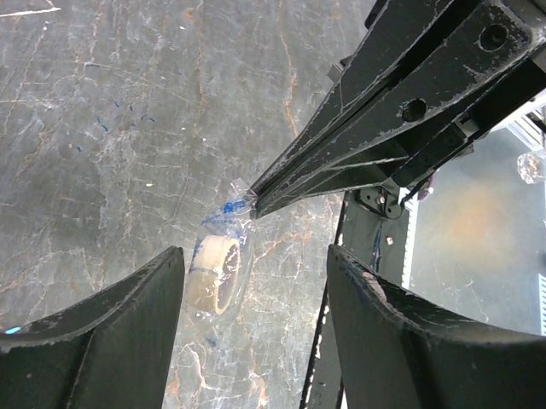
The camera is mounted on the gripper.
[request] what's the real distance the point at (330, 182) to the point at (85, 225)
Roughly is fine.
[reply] Best guess: 9 inches.
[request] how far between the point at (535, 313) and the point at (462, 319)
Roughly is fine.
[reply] They're about 29 inches apart.
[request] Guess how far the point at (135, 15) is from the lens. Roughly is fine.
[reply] Maybe 15 inches.
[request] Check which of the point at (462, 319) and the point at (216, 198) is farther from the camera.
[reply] The point at (216, 198), I'd say.
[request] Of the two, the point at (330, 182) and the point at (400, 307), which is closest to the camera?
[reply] The point at (400, 307) is nearer.
